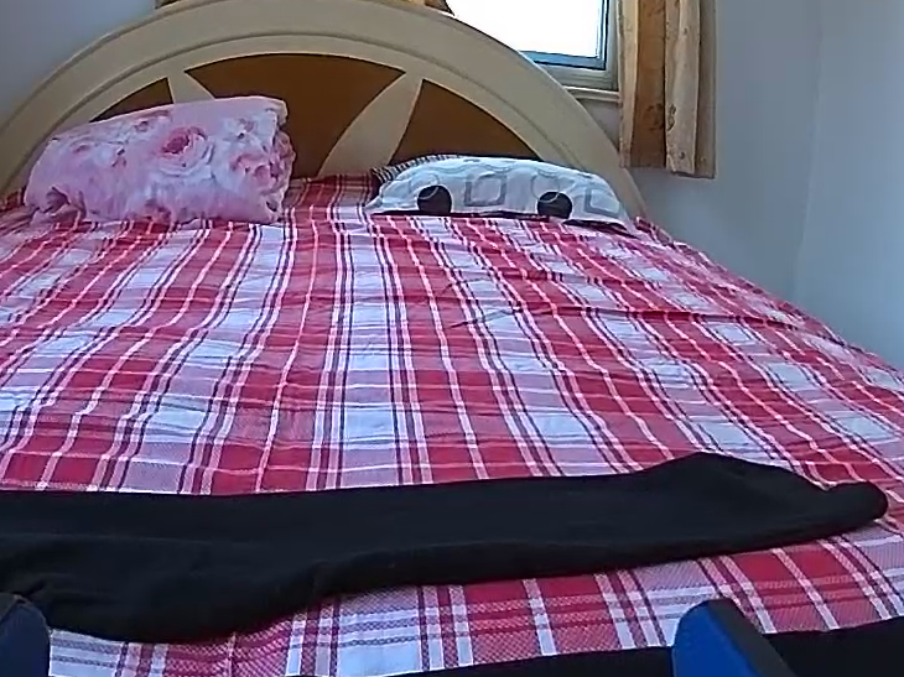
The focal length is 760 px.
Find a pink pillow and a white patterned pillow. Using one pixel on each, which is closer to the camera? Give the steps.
Pink pillow: at (214, 156), depth ≈ 149.0 cm
White patterned pillow: at (442, 185), depth ≈ 166.4 cm
Compare the depths: 149.0 < 166.4
Answer: pink pillow
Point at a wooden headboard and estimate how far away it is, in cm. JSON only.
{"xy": [380, 78], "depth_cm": 190.1}
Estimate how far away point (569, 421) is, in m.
0.671
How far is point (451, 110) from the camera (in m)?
1.940
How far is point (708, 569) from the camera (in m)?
0.405
